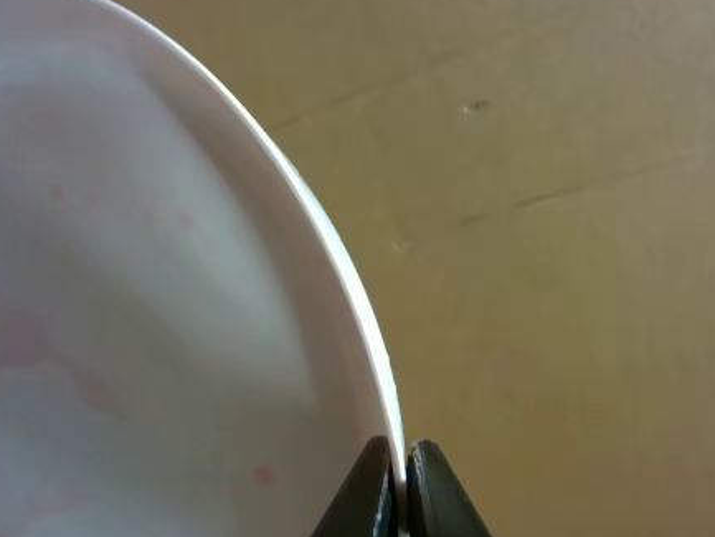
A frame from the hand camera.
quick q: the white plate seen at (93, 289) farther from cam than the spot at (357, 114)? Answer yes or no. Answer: no
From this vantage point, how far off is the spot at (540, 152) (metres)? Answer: 0.421 m or so.
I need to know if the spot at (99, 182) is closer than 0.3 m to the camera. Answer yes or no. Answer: yes
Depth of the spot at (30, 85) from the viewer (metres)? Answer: Roughly 0.122 m from the viewpoint.
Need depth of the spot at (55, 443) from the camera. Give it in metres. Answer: About 0.125 m.
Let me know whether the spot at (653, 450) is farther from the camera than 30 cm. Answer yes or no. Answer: yes
